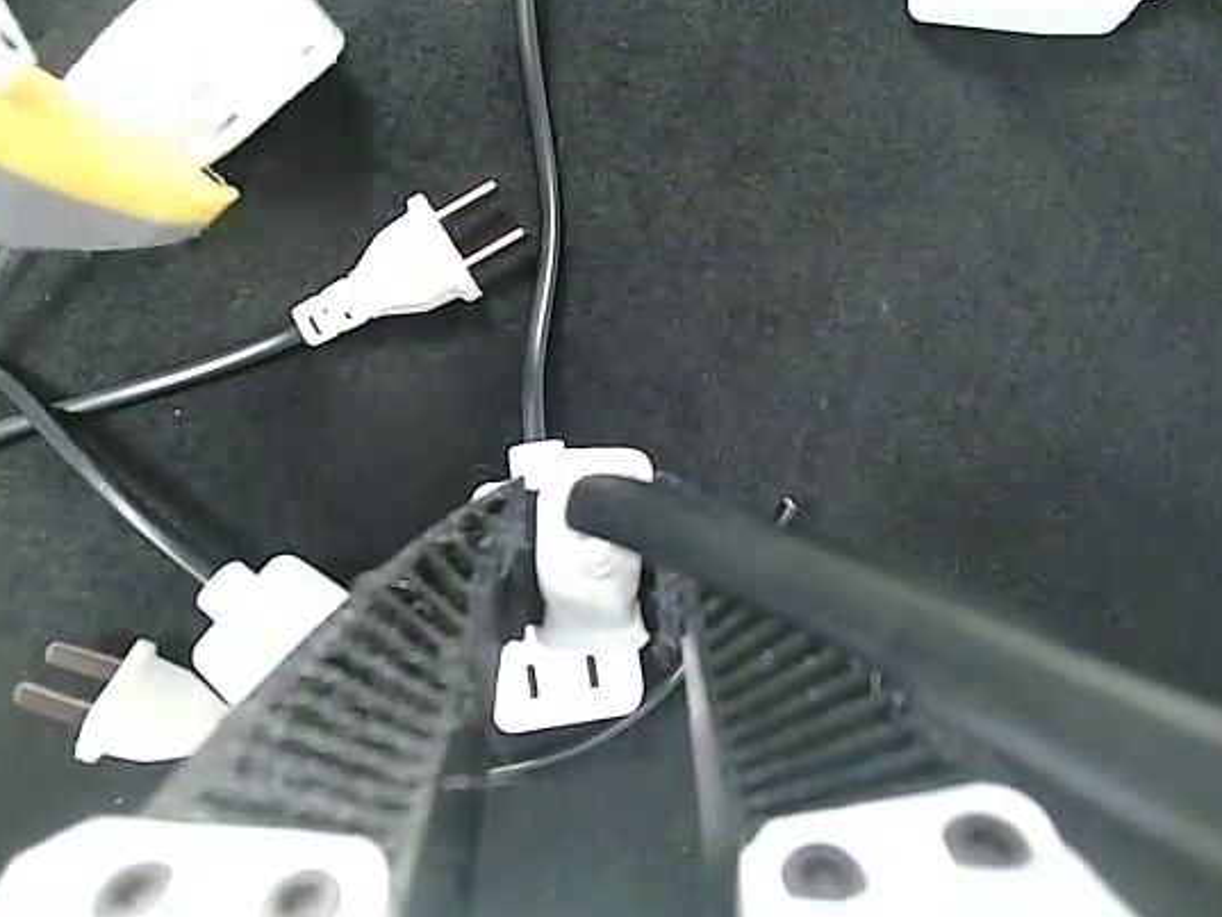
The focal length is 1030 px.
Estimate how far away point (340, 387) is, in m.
0.23
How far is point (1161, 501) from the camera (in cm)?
22.5
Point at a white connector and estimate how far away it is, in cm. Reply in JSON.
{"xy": [415, 271], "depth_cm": 22.1}
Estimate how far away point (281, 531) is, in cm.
22.2
